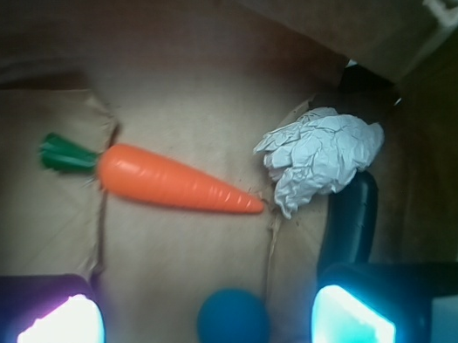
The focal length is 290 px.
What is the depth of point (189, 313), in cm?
16.8
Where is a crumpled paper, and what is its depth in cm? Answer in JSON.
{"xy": [317, 154], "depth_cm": 12.7}
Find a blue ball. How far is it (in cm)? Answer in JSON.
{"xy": [232, 325], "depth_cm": 14.4}
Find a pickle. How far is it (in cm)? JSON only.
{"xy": [349, 219], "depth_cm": 15.8}
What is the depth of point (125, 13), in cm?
13.7
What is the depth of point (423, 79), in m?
0.100
